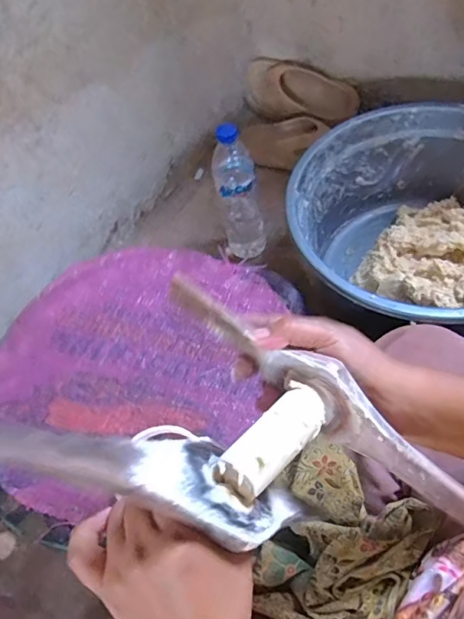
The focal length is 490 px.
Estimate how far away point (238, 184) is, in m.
0.76
